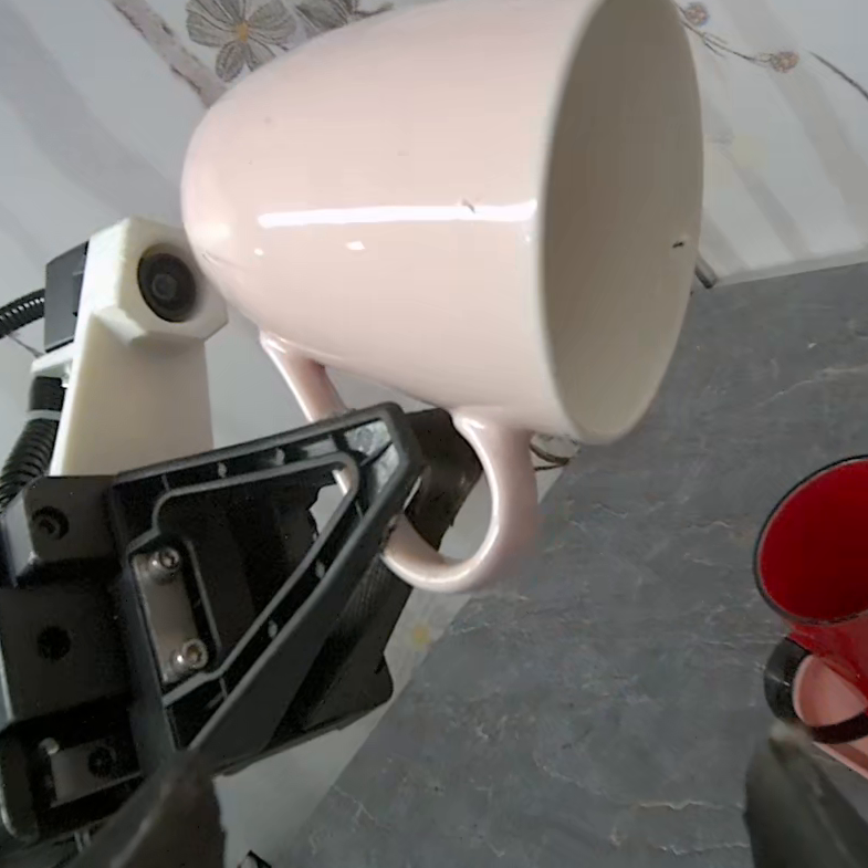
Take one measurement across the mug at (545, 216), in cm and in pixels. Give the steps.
True size ~ 10.7 cm
Edge pixels: (285, 380), (699, 121)
Size in the image = sqrt((699 - 285)**2 + (380 - 121)**2) = 488 px
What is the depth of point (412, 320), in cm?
13.4
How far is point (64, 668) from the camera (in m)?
0.16
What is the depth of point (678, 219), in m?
0.17
